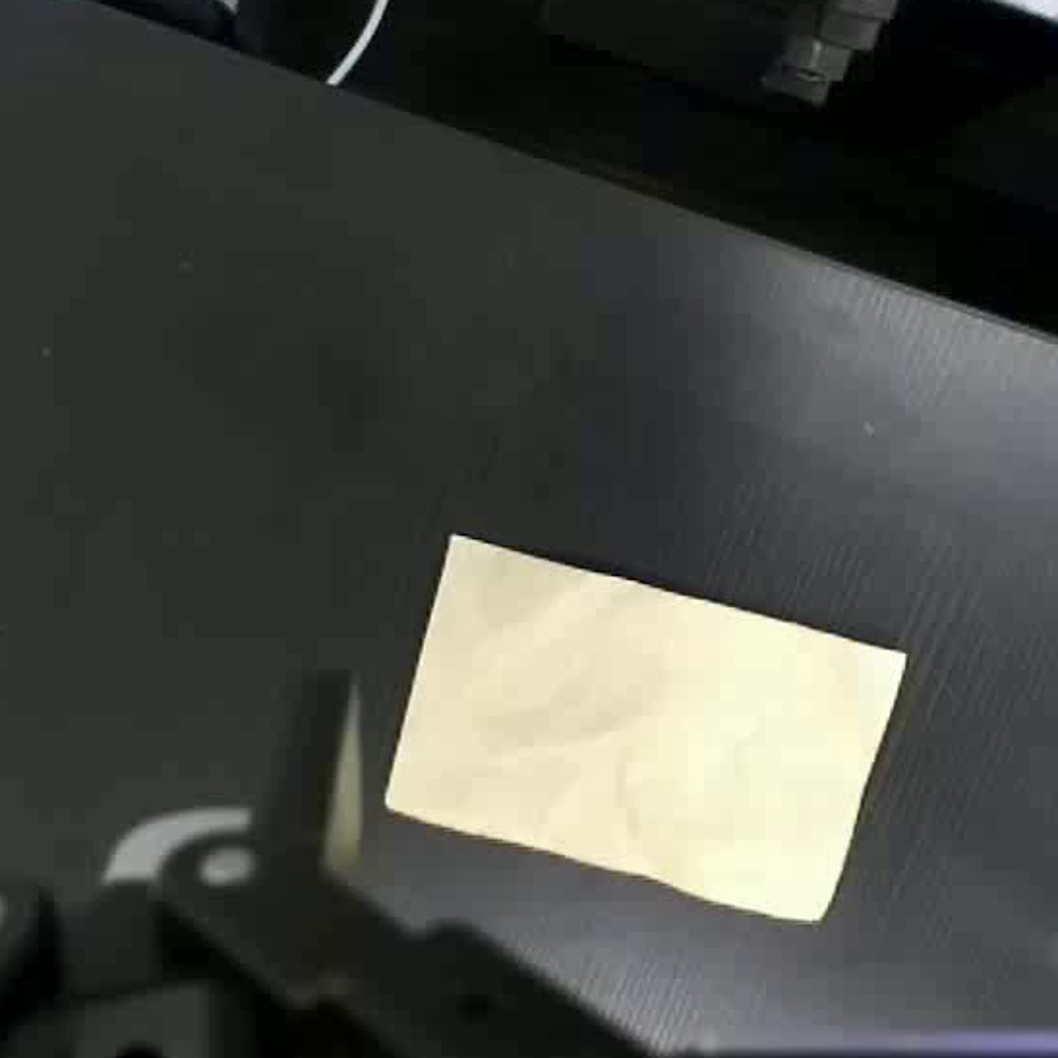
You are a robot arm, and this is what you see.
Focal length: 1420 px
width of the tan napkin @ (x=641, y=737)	4.1 in.
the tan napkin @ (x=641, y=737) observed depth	20.3 in.
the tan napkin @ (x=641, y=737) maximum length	6.5 in.
